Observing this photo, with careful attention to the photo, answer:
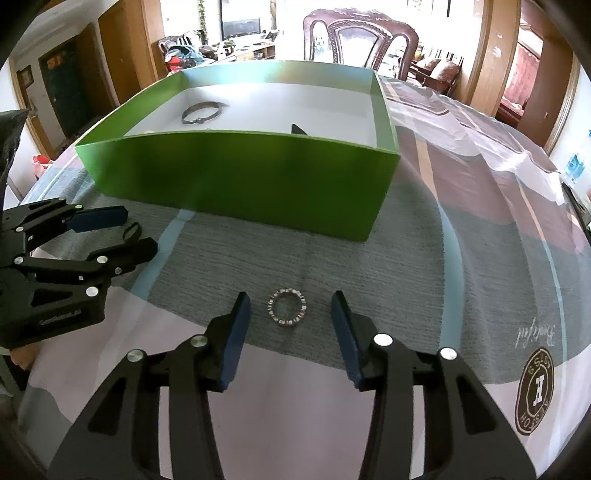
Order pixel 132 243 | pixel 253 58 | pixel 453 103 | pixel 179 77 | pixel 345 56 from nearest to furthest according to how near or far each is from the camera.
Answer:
pixel 132 243 < pixel 179 77 < pixel 453 103 < pixel 345 56 < pixel 253 58

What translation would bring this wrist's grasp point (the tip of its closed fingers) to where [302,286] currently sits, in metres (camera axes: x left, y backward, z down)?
(-0.005, -0.005, -0.009)

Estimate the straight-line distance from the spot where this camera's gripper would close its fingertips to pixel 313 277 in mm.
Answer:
20

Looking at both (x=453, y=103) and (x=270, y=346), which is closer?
(x=270, y=346)

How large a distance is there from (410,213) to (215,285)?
6.11 inches

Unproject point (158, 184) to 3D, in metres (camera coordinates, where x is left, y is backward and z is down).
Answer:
(0.101, -0.147, -0.043)

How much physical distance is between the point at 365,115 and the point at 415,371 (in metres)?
0.283

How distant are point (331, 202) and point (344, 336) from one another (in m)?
0.072

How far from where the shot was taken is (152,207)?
0.566 ft

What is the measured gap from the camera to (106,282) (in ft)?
0.325

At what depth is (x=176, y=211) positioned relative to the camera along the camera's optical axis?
169mm

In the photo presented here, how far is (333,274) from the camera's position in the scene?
13.9 centimetres

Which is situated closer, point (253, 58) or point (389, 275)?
point (389, 275)

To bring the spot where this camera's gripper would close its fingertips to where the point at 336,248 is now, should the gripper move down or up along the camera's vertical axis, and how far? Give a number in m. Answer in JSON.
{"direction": "up", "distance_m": 0.031}

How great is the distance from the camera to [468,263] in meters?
0.138

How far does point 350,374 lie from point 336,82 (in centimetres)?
29.0

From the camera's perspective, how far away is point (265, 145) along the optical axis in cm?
10.4

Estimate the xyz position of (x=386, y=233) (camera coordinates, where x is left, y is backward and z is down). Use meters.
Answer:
(-0.069, -0.156, -0.006)

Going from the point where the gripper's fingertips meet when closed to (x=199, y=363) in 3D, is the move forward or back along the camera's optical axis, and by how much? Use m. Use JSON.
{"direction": "back", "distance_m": 0.061}

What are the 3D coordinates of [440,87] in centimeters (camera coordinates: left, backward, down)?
(-150.7, -152.8, -155.7)

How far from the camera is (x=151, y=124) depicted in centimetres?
23.2

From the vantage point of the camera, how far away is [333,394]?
98mm

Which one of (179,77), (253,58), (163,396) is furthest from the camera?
(253,58)

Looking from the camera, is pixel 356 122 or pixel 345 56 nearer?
pixel 356 122

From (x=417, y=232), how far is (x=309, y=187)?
9.6cm

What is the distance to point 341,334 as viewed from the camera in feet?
0.314

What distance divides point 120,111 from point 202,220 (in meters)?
0.186
